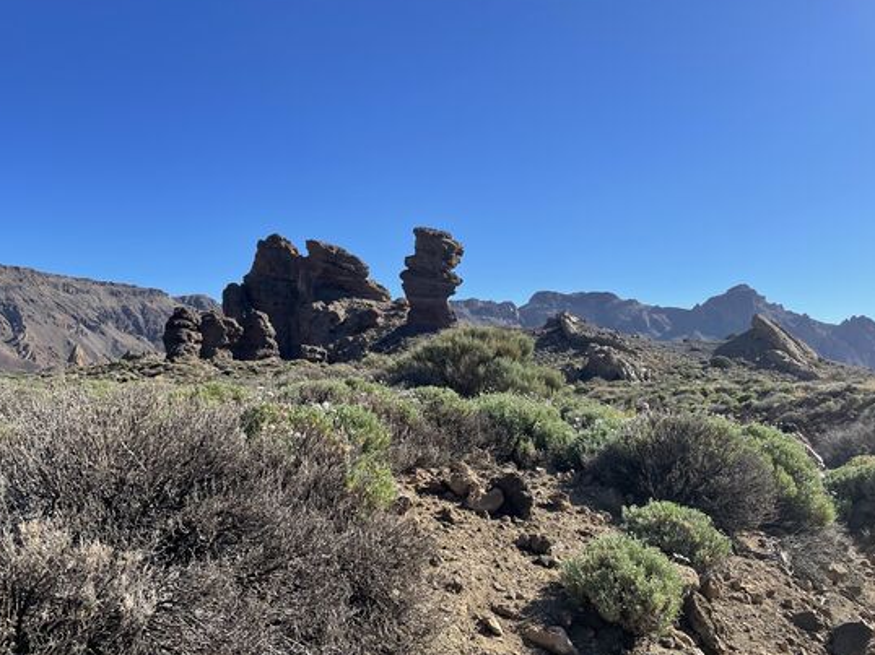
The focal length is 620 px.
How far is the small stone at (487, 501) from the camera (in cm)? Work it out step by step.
Edge pixels: (466, 501), (504, 501)
Physical size ≈ 35.7 cm
Size in pixels = 504 − 466 = 38 px
Distance from the camera = focal length × physical size / size in pixels = 620 × 35.7 / 38 = 582.5 cm
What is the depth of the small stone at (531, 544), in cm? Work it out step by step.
Edge pixels: (515, 543), (552, 543)
Physical size ≈ 32.0 cm
Size in pixels = 552 − 515 = 37 px
Distance from the camera = focal length × physical size / size in pixels = 620 × 32.0 / 37 = 536.2 cm
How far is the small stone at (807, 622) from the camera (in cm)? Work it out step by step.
Edge pixels: (790, 620), (824, 621)
Physical size ≈ 29.0 cm
Size in pixels = √((824 − 790)² + (621 − 620)²) = 34 px
Distance from the camera = focal length × physical size / size in pixels = 620 × 29.0 / 34 = 528.8 cm
